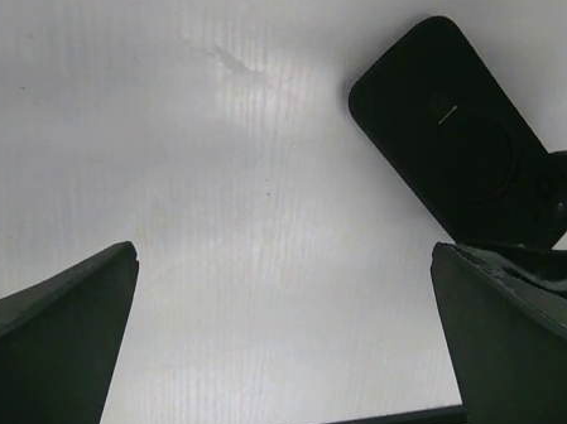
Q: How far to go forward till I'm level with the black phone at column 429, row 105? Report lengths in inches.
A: 5.0 in.
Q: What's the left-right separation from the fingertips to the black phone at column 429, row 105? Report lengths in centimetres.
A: 7.8 cm right.
